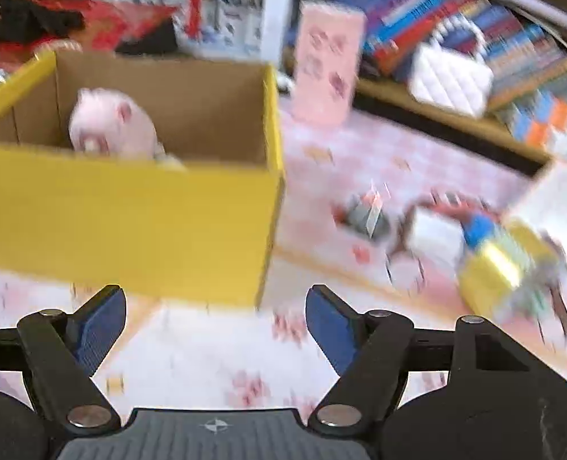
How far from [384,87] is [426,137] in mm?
108

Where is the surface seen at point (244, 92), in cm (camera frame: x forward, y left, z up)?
(40.7, 3.7, 13.7)

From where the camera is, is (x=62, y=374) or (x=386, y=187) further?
(x=386, y=187)

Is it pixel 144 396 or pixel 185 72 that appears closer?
pixel 144 396

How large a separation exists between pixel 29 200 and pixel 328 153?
14.40 inches

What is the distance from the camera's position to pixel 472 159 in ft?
1.91

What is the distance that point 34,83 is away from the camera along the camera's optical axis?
0.34 m

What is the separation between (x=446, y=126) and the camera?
62.8 centimetres

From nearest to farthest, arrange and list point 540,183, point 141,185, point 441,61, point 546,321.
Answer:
point 141,185
point 546,321
point 540,183
point 441,61

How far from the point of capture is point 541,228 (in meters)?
0.43

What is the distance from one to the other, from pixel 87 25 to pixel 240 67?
0.47 meters

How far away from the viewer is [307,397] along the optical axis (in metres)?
0.26

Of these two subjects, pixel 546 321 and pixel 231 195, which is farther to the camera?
pixel 546 321

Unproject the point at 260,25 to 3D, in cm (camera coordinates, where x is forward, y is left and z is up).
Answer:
(79.4, 3.8, 41.4)

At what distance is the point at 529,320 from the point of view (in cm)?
34.1

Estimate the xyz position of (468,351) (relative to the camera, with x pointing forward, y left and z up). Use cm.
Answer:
(8.0, -3.9, -2.5)

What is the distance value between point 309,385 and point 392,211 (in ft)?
0.76

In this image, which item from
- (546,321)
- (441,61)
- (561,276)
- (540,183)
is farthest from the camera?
(441,61)

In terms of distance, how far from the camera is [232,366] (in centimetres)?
26.8

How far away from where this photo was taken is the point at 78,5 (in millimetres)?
739

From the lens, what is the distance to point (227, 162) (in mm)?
459

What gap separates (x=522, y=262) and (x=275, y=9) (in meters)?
0.53

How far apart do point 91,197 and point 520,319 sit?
1.198ft
